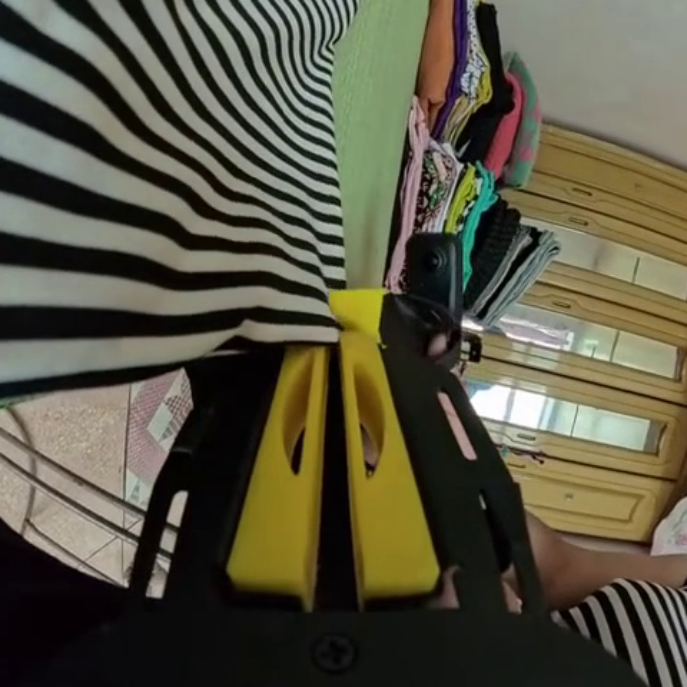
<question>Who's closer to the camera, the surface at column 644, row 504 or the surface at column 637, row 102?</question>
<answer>surface at column 637, row 102</answer>
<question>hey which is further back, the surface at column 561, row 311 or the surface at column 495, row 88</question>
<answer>surface at column 561, row 311</answer>
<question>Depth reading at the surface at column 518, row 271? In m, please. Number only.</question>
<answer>1.61</answer>
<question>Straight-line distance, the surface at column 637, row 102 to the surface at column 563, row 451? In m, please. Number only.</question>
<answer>1.82</answer>
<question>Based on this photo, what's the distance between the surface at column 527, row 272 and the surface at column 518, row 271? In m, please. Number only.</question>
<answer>0.04</answer>
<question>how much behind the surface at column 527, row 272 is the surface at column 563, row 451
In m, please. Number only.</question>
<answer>0.37</answer>
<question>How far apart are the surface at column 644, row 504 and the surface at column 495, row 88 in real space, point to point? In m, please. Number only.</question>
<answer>2.35</answer>
